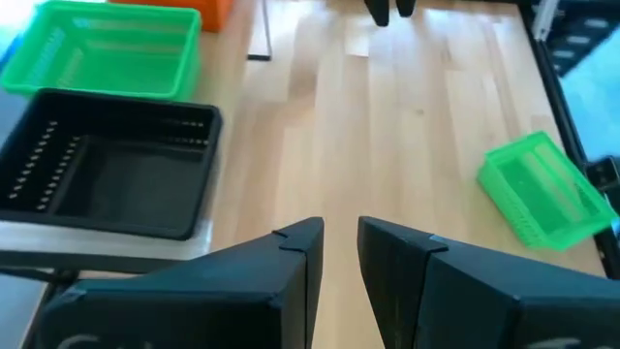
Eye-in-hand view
Tell me the horizontal and vertical moves to align the end effector with the orange basket seen at x=216, y=20. (Unit: meters)
left 0.129m / up 0.106m
How far am I from the black basket seen at x=107, y=155, measured at the fingertips? (Unit: meters)
0.297m
How far forward must the end effector still travel before its fingertips draw level with the orange basket seen at x=216, y=20? (Unit: meters)
0.326m
